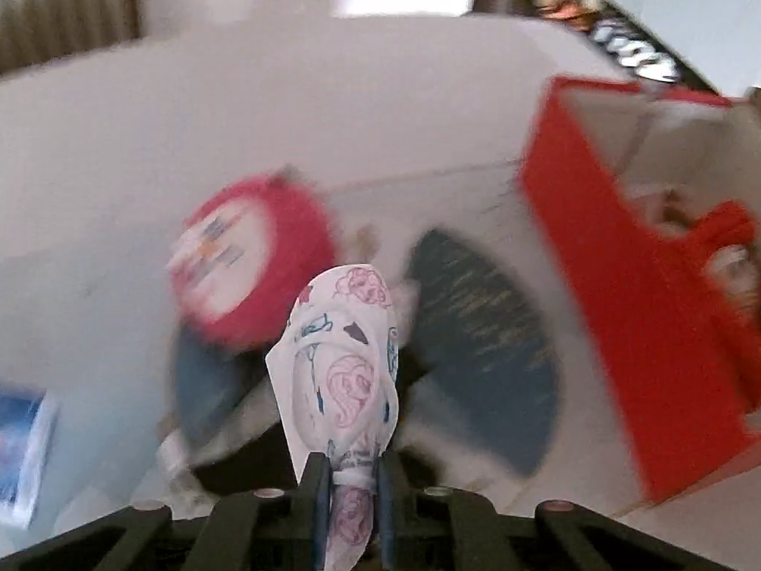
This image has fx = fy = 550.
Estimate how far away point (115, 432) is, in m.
0.306
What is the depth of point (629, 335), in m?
0.316
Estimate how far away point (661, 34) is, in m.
1.912
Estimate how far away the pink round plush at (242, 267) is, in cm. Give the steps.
Real size ≈ 10.5 cm
Opposite edges: (193, 328), (307, 187)
Size in pixels = √((307 − 193)² + (328 − 187)²) = 181 px
Distance from the camera = focal length × real size / size in pixels = 550 × 10.5 / 181 = 31.9 cm
